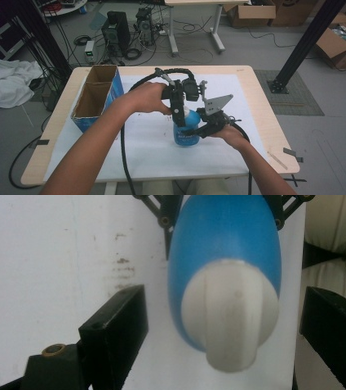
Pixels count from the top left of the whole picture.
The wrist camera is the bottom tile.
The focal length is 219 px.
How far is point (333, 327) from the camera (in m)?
0.081
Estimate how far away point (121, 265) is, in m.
0.294
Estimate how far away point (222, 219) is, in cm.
8.9
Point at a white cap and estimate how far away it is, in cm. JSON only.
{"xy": [230, 317], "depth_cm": 7.3}
